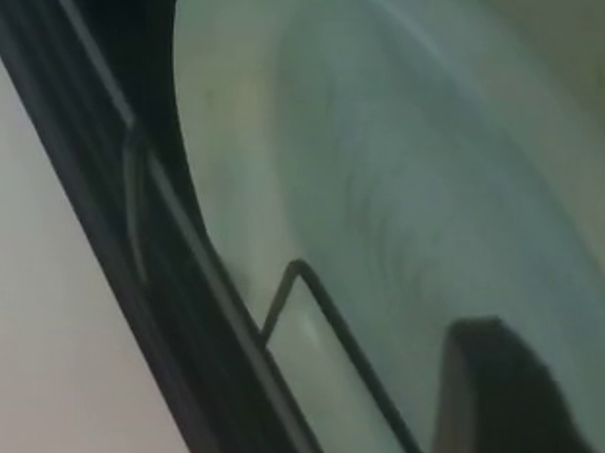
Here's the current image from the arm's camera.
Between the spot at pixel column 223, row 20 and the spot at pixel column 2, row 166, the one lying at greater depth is the spot at pixel column 2, row 166.
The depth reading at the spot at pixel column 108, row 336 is 353 mm.
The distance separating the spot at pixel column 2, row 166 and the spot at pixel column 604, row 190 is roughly 242 mm.
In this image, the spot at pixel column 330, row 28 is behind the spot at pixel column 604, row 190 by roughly 60 mm.
